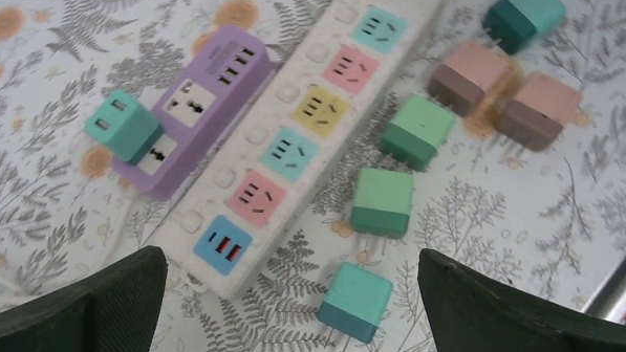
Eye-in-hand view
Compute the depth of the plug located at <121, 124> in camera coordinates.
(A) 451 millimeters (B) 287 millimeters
B
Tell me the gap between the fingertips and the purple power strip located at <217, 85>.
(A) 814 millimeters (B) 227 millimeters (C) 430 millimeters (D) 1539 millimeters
B
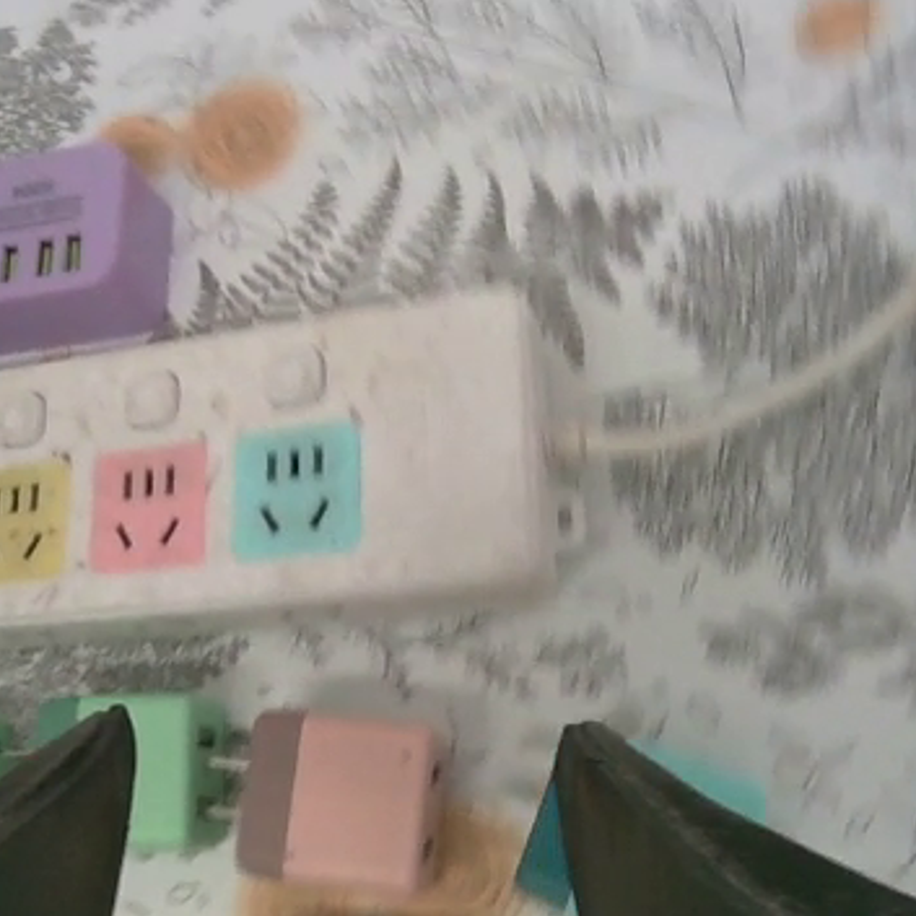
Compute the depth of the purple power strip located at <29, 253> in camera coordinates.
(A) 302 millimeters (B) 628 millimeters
A
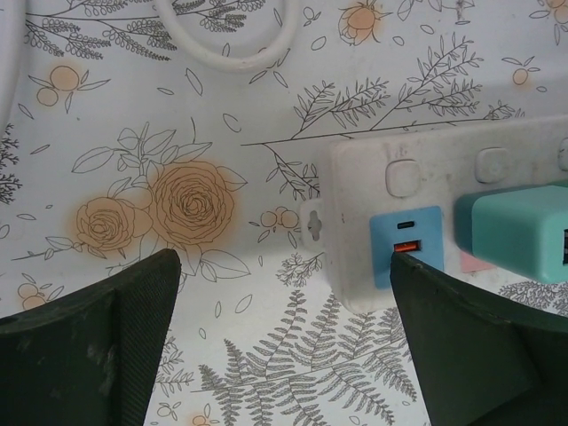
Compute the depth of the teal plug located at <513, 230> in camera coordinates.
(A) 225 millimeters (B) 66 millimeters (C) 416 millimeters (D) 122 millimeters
D
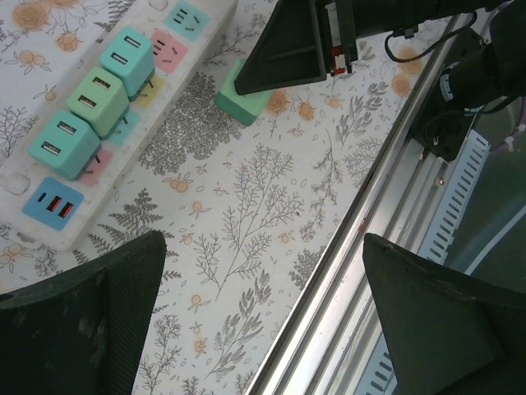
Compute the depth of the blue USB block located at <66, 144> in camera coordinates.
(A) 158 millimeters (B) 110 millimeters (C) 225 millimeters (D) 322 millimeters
C
